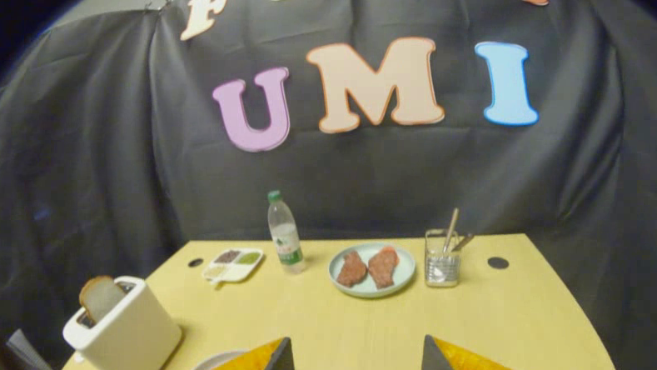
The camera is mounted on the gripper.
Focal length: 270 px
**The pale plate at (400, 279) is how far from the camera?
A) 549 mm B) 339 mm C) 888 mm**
A) 549 mm

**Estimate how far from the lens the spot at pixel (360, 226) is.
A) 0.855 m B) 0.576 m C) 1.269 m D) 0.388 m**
A) 0.855 m

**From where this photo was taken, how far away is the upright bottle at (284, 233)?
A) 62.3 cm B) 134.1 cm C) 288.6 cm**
A) 62.3 cm

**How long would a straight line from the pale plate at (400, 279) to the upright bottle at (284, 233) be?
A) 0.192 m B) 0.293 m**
B) 0.293 m

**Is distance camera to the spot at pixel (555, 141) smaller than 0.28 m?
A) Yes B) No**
B) No

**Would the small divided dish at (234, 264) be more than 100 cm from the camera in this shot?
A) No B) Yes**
A) No

